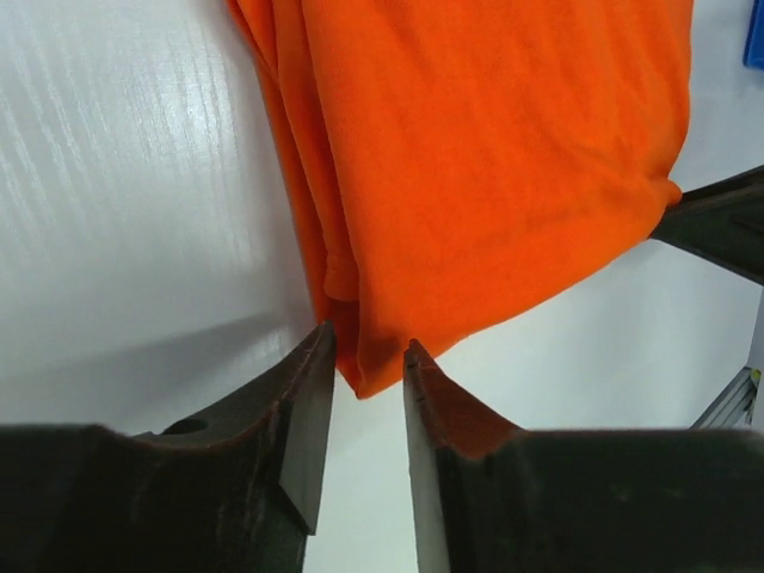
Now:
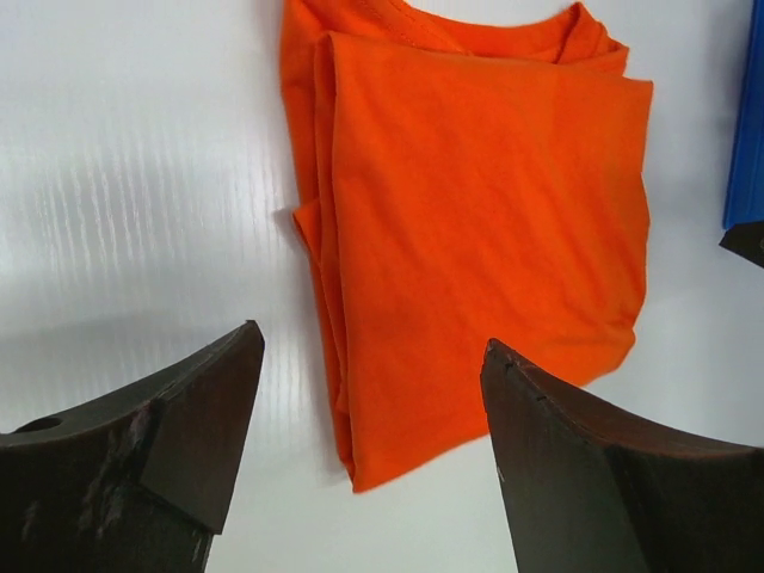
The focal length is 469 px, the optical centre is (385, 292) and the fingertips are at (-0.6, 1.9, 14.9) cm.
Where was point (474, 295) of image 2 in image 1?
[504, 120]
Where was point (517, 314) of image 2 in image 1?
[555, 148]
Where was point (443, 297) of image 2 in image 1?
[465, 122]
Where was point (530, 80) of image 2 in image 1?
out of view
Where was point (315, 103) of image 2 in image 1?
out of view
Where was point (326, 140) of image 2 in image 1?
out of view
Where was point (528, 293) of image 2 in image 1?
[568, 116]
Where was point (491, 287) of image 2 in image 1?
[524, 108]
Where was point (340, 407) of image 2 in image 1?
[333, 291]
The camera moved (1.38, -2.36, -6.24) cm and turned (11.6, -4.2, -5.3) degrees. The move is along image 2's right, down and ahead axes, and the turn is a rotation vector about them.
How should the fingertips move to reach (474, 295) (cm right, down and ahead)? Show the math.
In image 1: (504, 120)
Lens distortion: small
With the camera's turn undone = (504, 120) rotated by (-11.6, 4.2, 5.3) degrees = (545, 232)
Parallax in x = 545 - 474 = 71 px
Pixels from centre = 545 - 385 = 160 px
Depth = (focal length * move right - pixels from centre * move ahead) / parallax = (469 * 1.38 - 160 * (-6.24)) / 71 = (647.22 - (-998.4)) / 71 = 1645.62 / 71 = 23.2 cm
Right of the camera = (x - centre x) * depth / focal length = (474 - 385) * 23.2 / 469 = 4.4 cm
Down from the camera = (y - centre y) * depth / focal length = (295 - 292) * 23.2 / 469 = 0.1 cm
Offset = (right, down, depth) - fingertips = (4.4, 0.1, 23.2) - (-0.6, 1.9, 14.9) = (5.0, -1.8, 8.3) cm
Between the fingers? no
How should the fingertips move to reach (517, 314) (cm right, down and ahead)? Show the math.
In image 1: (555, 148)
Lens distortion: small
With the camera's turn undone = (555, 148) rotated by (-11.6, 4.2, 5.3) degrees = (596, 262)
Parallax in x = 596 - 517 = 79 px
Pixels from centre = 596 - 385 = 211 px
Depth = (focal length * move right - pixels from centre * move ahead) / parallax = (469 * 1.38 - 211 * (-6.24)) / 79 = (647.22 - (-1316.64)) / 79 = 1963.86 / 79 = 24.9 cm
Right of the camera = (x - centre x) * depth / focal length = (517 - 385) * 24.9 / 469 = 7.0 cm
Down from the camera = (y - centre y) * depth / focal length = (314 - 292) * 24.9 / 469 = 1.2 cm
Offset = (right, down, depth) - fingertips = (7.0, 1.2, 24.9) - (-0.6, 1.9, 14.9) = (7.6, -0.7, 10.0) cm
Between the fingers? no
